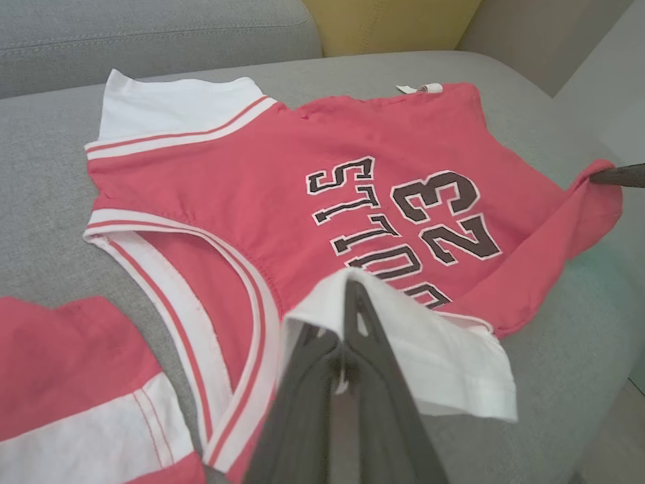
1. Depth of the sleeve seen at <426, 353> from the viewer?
107 mm
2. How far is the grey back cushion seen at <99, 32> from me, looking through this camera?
421 mm
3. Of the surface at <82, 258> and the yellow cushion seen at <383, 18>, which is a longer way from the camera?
the yellow cushion seen at <383, 18>
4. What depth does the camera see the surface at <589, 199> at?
314 mm
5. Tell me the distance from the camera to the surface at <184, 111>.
313 mm
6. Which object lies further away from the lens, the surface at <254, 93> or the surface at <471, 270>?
the surface at <254, 93>
